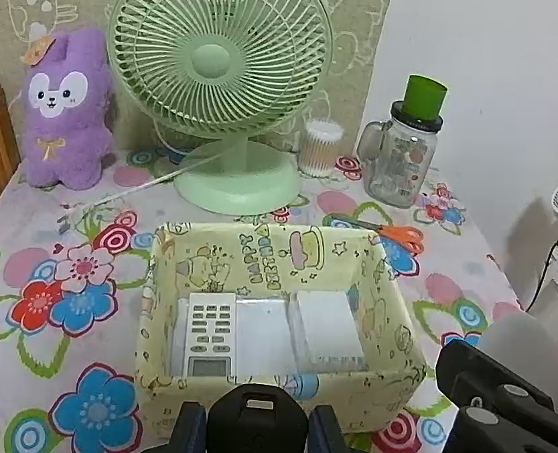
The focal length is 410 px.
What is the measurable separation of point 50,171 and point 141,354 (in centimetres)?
38.5

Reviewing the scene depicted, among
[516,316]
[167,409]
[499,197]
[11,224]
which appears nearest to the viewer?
[516,316]

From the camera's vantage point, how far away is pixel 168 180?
56.5 centimetres

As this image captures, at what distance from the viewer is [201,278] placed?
374mm

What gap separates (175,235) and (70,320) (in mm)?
146

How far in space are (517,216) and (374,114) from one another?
17.93 inches

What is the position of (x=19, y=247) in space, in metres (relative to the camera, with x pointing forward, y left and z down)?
(0.432, 0.314, 0.013)

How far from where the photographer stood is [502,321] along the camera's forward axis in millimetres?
134

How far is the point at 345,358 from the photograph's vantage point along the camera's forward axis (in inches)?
12.98

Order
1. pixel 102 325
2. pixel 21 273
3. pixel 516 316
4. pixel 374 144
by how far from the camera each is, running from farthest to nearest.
pixel 374 144
pixel 21 273
pixel 102 325
pixel 516 316

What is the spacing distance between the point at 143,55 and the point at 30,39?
28.2 centimetres

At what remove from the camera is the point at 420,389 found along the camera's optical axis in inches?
13.98

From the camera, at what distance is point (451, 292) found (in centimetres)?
46.5

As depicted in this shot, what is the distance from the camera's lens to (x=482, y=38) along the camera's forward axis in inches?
22.56

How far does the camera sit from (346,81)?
613 millimetres

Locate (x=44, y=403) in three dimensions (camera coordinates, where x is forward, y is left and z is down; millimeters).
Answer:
(290, 204, 146)

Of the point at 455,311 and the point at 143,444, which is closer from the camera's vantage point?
the point at 143,444

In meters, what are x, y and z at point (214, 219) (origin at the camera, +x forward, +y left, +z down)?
(0.511, 0.080, -0.010)

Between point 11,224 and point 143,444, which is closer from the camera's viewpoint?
point 143,444

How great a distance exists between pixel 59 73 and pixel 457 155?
0.670 meters

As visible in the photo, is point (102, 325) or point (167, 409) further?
point (102, 325)

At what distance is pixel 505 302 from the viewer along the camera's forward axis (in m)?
0.468

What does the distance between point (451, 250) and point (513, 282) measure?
2.063 ft
